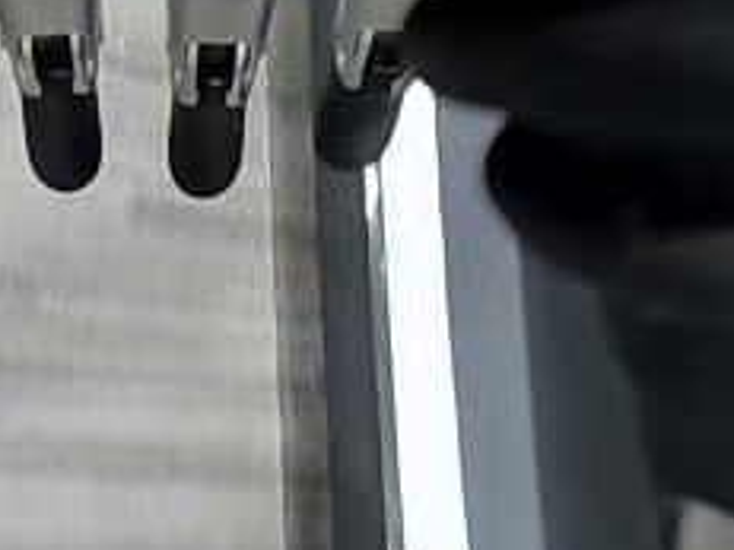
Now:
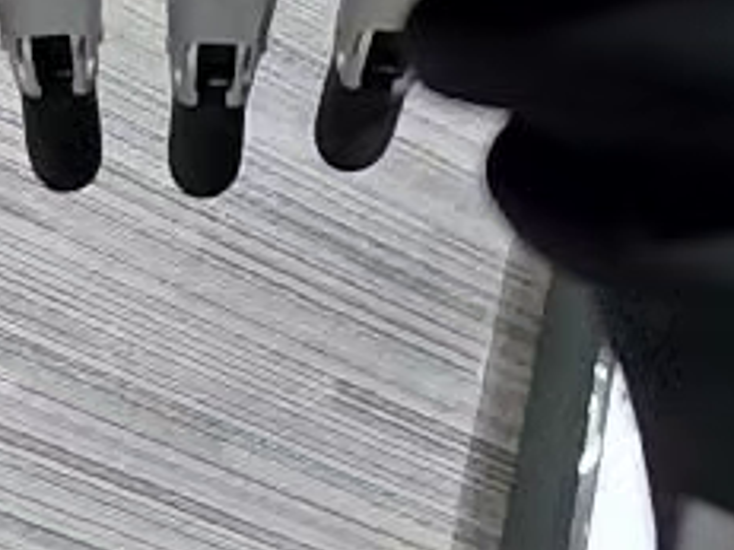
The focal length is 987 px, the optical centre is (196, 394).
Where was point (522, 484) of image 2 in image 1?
[329, 256]
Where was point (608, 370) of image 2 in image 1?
hidden
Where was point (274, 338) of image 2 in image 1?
hidden
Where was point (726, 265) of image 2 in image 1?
on the gripper
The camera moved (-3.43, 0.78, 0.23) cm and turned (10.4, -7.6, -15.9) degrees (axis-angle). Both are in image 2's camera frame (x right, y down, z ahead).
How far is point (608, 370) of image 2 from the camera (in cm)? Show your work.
In image 1: hidden, so can't triangulate
Estimated depth ≈ 61.9 cm
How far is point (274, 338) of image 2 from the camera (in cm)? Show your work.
In image 1: hidden, so can't triangulate
Estimated depth ≈ 69.1 cm
